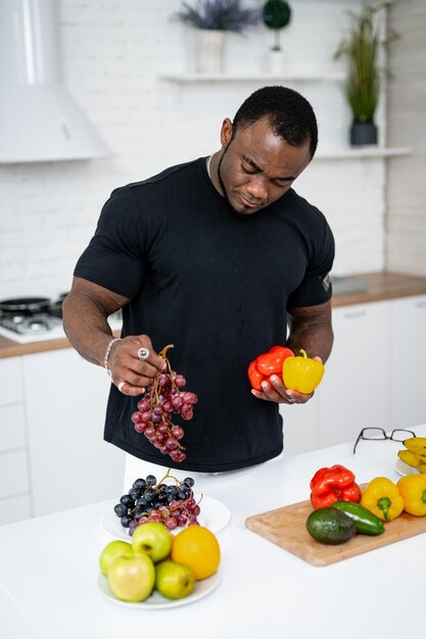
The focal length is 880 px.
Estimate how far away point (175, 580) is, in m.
1.431
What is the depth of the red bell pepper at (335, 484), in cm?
180.2
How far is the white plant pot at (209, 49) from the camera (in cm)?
409.4
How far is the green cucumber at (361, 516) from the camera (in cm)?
168.4
